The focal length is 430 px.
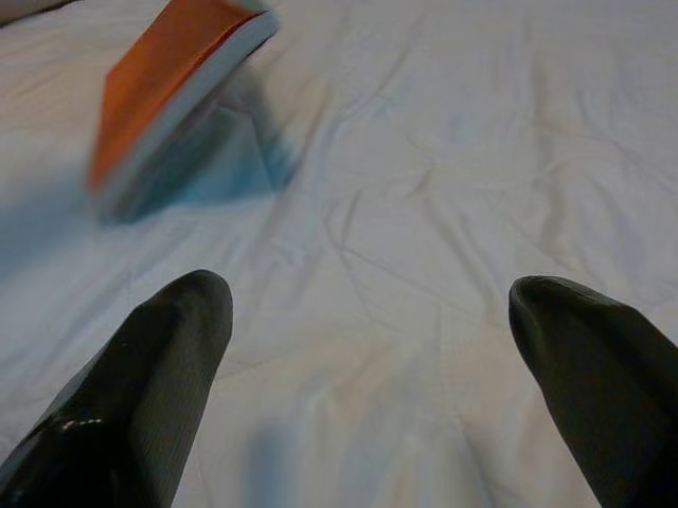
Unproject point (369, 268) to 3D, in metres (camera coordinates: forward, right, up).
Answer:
(0.228, 0.016, -0.009)

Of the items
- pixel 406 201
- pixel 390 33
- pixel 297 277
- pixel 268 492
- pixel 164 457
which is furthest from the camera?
pixel 390 33

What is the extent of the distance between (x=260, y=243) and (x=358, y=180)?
79 millimetres

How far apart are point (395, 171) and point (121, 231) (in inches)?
6.75

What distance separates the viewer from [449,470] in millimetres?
166

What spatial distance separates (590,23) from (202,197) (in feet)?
1.50

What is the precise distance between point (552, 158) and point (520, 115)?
0.06m

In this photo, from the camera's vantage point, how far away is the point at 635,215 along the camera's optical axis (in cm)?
25.4

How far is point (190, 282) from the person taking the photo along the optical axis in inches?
3.57

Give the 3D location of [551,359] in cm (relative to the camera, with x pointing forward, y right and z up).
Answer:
(8.6, 4.3, -2.2)

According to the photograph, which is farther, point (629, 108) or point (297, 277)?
point (629, 108)

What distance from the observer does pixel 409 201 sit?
26.2 centimetres

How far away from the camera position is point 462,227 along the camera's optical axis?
247 mm

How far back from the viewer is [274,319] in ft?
0.68

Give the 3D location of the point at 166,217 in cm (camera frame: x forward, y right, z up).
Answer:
(25.4, -10.2, 2.0)

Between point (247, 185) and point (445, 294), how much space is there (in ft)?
0.46

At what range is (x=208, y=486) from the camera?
0.17m

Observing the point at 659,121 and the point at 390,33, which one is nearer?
the point at 659,121

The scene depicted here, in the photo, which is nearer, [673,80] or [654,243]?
[654,243]

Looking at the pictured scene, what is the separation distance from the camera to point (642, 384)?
0.203 ft

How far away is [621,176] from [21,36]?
55.0 cm

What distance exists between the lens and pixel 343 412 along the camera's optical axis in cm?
18.0

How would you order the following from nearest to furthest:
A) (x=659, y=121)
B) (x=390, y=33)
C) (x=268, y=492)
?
(x=268, y=492) < (x=659, y=121) < (x=390, y=33)
